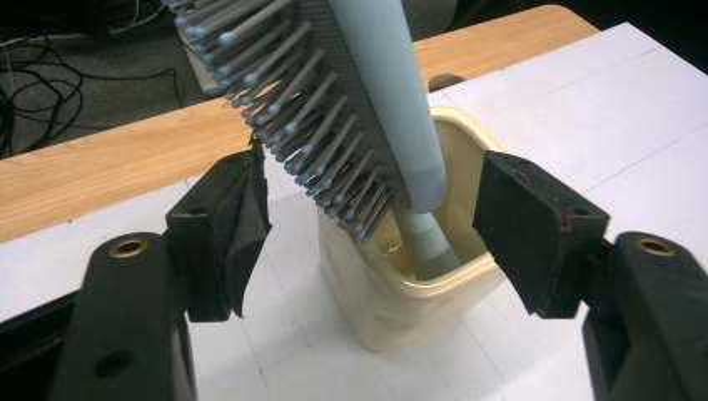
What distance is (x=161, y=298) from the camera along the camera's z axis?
6.0cm

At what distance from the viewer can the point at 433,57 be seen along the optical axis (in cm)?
40.7

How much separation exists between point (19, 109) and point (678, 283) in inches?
64.20

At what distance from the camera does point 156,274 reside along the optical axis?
66 millimetres

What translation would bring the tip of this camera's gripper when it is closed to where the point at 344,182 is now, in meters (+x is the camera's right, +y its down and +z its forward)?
(-0.008, -0.001, 0.013)

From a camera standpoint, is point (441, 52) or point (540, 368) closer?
point (540, 368)

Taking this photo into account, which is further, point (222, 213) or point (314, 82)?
point (314, 82)

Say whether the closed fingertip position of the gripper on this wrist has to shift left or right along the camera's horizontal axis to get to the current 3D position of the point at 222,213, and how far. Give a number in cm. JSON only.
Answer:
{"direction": "left", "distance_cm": 3.4}

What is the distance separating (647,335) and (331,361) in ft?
0.594

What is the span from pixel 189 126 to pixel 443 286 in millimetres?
287

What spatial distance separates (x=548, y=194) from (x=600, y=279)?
21mm

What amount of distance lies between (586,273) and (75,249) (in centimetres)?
28.3

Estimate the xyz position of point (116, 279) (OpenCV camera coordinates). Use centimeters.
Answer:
(-4.2, 1.4, 6.4)

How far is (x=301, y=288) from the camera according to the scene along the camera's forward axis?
9.20 inches

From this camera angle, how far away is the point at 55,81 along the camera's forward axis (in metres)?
1.256

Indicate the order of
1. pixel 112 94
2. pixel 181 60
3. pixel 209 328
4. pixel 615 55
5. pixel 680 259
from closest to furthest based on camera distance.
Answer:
pixel 680 259, pixel 209 328, pixel 615 55, pixel 112 94, pixel 181 60

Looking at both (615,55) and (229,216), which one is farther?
(615,55)

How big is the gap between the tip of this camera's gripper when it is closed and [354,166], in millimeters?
16

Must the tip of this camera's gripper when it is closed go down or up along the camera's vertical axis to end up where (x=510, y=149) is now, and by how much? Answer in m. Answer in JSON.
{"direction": "up", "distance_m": 0.040}

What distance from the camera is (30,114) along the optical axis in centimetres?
116.7

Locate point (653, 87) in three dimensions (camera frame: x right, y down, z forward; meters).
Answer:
(0.311, -0.118, 0.374)

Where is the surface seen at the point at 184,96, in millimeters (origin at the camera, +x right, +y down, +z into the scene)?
(-589, -363, 1250)

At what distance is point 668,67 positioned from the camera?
15.38 inches

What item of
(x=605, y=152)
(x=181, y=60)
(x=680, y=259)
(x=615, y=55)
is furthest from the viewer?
(x=181, y=60)

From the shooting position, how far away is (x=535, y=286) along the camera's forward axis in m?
0.087

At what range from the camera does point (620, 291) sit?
6.7 centimetres

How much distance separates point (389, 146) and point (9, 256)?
10.40 inches
